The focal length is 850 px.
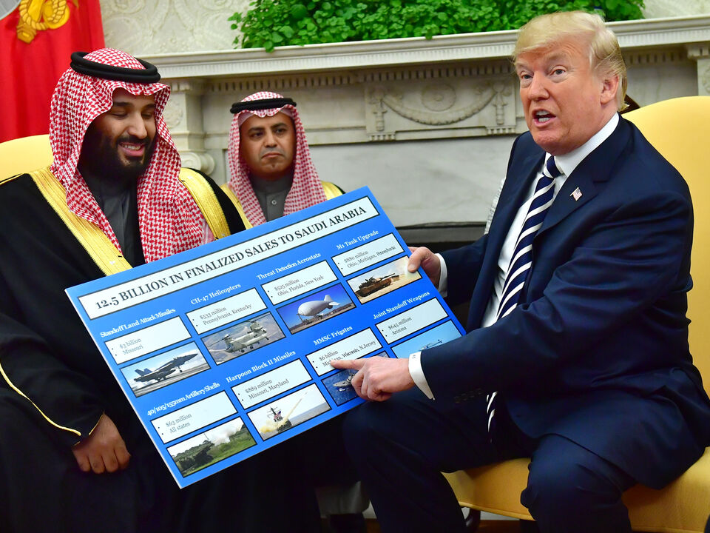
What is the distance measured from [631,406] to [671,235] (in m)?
0.41

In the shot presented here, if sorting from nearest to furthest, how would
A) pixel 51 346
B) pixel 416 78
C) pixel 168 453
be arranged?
pixel 168 453 < pixel 51 346 < pixel 416 78

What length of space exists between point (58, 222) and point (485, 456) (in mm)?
1390

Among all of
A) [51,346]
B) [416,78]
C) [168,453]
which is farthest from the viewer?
[416,78]

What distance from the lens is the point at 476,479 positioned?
214 cm

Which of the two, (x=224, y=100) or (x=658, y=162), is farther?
(x=224, y=100)

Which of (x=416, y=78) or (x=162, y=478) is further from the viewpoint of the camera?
(x=416, y=78)

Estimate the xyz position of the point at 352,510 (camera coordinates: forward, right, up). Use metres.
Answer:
(2.55, -0.01, -0.73)

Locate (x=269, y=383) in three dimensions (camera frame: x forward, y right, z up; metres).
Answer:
(2.08, -0.21, -0.29)

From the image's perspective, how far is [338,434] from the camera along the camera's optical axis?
8.01 ft

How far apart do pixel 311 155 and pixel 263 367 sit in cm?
277

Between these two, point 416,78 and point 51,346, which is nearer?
point 51,346

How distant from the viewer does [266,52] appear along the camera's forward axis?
4358 millimetres

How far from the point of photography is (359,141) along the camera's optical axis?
4.65m

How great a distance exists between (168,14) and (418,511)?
3476mm

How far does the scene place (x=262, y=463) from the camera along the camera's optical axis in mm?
2230

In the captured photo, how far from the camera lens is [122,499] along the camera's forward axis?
7.10ft

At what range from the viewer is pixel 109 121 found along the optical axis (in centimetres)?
254

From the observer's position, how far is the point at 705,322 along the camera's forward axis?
2.48m

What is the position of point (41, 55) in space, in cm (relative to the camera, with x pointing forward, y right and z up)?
(423, -156, 104)

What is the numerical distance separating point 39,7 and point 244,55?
1021 millimetres

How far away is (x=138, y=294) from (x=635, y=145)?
1.31 metres

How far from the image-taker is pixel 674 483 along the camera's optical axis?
1940 millimetres
